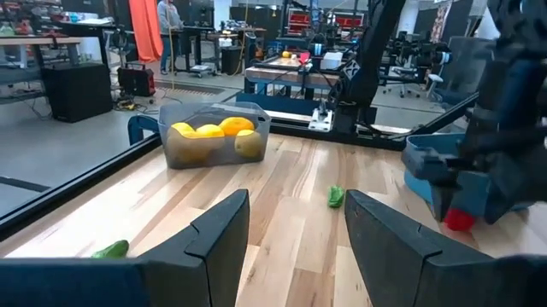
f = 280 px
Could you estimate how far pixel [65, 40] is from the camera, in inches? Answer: 118.2 inches or so.
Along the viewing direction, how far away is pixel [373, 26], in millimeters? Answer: Roughly 518 millimeters.
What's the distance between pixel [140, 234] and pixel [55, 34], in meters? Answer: Somewhere around 3.824 meters.
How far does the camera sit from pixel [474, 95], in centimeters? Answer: 55.7 centimeters, roughly.
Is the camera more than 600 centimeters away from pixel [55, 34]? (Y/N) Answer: N
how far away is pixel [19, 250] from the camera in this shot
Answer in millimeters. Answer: Roughly 295 millimeters.
